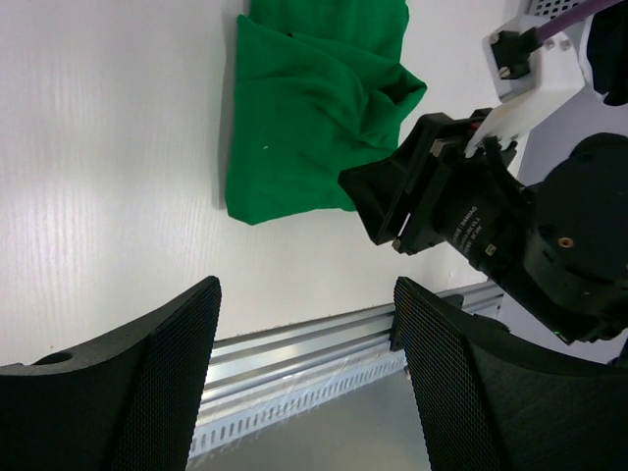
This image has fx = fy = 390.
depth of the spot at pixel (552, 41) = 19.6 centimeters
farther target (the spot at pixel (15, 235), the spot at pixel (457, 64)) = the spot at pixel (457, 64)
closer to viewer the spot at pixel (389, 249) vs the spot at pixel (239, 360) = the spot at pixel (239, 360)
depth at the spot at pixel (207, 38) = 29.7 centimeters
